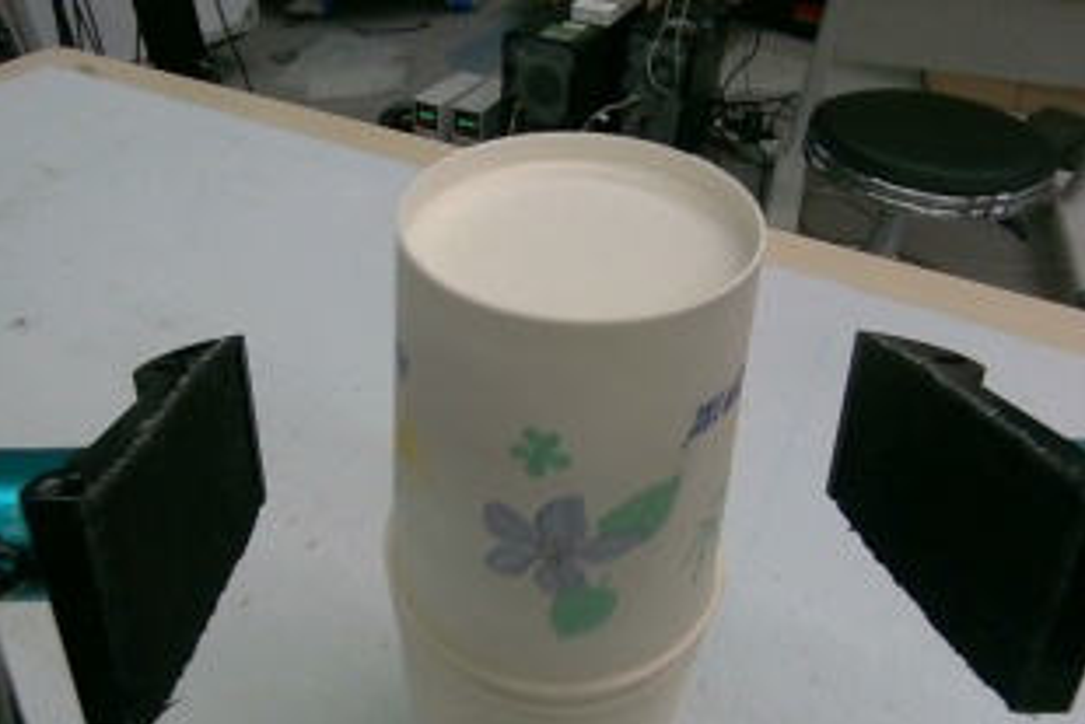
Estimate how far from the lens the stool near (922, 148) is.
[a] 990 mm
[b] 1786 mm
a
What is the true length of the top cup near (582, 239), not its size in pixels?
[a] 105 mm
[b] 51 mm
a
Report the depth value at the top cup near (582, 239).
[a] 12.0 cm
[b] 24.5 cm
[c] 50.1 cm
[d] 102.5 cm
a
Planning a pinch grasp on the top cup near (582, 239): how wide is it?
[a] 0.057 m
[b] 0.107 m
a
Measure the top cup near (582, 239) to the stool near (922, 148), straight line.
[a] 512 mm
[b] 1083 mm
b
